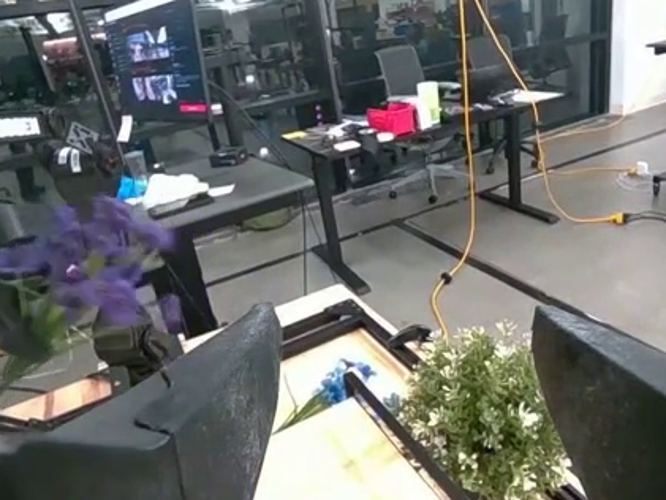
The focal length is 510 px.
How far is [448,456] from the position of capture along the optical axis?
454 millimetres

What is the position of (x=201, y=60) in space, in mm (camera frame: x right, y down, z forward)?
(-299, -434, 1181)

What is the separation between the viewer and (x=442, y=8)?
4142mm

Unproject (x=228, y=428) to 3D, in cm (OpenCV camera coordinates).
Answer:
(-1.5, 2.6, 7.6)

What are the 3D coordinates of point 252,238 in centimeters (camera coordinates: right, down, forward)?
(-59.1, -9.0, 385.5)

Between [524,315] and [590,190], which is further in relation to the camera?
[590,190]

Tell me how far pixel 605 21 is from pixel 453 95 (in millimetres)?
3414

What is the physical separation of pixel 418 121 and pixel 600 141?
2.908 metres

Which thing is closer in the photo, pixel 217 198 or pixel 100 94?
pixel 217 198

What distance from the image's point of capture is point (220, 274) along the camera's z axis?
11.013 ft

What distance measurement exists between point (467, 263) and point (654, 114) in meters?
3.776

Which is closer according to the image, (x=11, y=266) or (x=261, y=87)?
(x=11, y=266)

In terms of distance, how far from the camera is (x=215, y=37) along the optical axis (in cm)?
354.3

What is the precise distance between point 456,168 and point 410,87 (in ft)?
3.107

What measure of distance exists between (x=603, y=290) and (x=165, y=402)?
9.163 feet

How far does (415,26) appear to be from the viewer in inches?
160.41

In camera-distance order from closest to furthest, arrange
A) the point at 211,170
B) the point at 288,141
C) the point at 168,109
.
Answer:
the point at 168,109
the point at 211,170
the point at 288,141

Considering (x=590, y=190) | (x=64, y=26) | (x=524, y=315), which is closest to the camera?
(x=524, y=315)

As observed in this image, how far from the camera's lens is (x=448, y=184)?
4.190m

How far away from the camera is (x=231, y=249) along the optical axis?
3.727m

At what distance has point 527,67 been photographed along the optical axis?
4955 mm

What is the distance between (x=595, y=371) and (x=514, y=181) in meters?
3.617

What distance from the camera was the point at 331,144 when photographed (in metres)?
2.565
